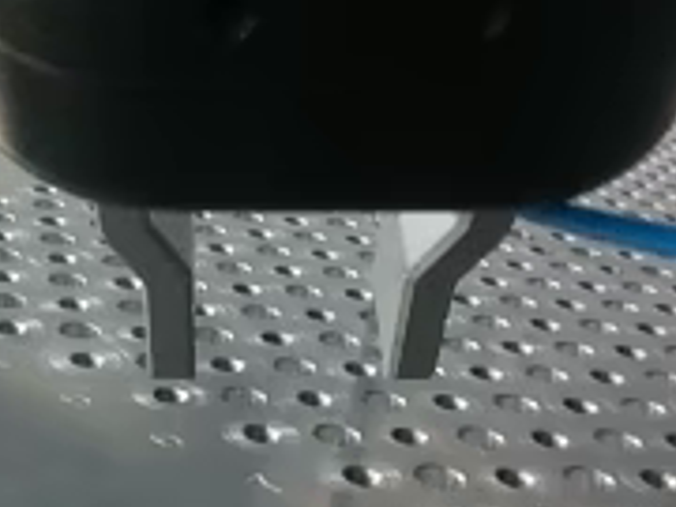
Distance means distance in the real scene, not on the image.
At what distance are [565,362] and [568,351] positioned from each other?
11mm

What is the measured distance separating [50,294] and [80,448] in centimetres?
6.8

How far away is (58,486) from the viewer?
17.1 centimetres

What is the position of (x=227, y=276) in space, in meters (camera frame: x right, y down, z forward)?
(-0.027, 0.005, 0.273)

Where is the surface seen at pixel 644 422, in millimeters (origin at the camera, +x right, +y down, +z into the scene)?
(61, 34, 235)

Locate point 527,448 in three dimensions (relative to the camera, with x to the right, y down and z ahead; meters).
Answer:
(0.035, 0.036, 0.213)

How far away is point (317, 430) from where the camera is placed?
0.676ft

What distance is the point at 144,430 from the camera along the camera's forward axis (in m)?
0.193

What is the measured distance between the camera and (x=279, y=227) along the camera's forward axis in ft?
1.043

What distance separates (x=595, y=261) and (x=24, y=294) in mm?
172

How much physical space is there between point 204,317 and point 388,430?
5.5 centimetres

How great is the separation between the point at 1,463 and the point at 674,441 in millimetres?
132

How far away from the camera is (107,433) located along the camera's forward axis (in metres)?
0.189

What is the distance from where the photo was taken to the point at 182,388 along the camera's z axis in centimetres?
21.1

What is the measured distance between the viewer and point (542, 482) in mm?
203

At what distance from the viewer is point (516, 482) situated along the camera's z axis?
204 mm

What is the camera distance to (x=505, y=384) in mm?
241

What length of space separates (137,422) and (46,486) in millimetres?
27
